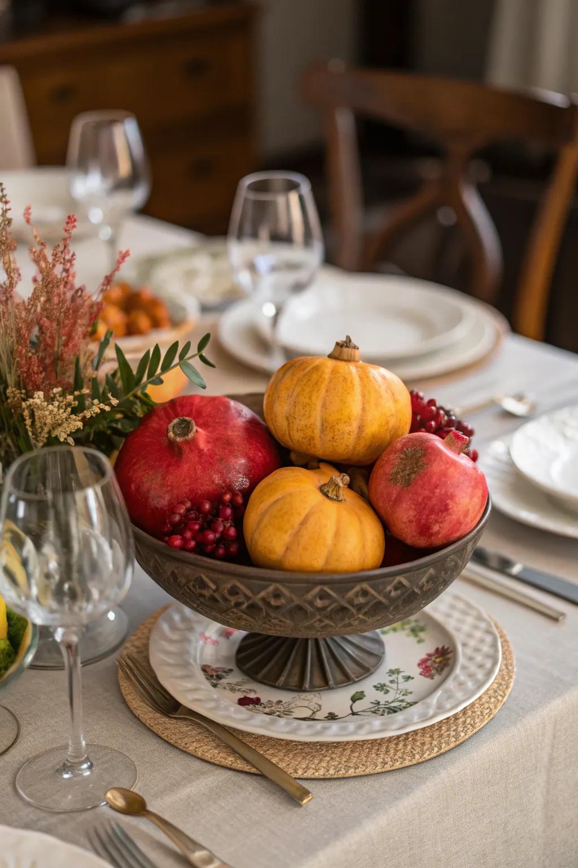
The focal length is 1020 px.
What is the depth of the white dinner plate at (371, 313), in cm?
144.5
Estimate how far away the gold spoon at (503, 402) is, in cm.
119.1
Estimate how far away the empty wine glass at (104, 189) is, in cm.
151.9
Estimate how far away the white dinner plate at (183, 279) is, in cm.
155.3
